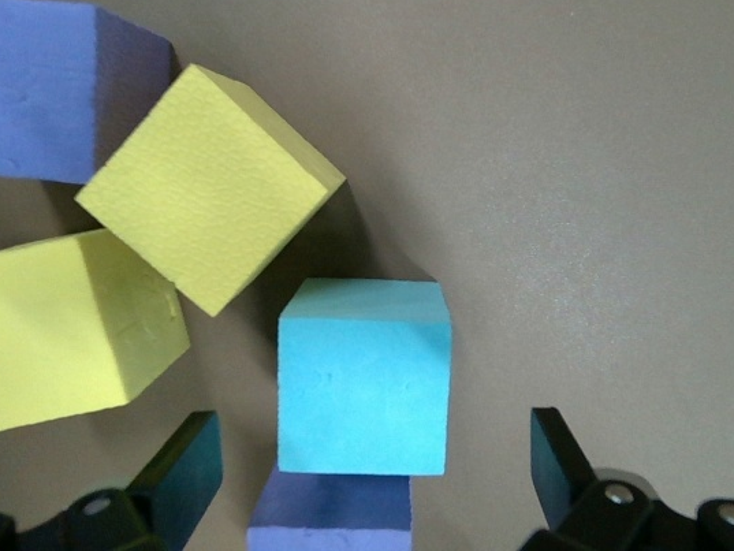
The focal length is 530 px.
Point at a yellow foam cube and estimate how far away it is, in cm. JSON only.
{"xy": [78, 324], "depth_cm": 18.3}
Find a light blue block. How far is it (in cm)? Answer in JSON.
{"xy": [364, 345], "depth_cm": 18.5}
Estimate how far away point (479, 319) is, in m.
0.246
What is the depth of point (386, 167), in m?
0.236
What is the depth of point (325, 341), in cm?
18.4
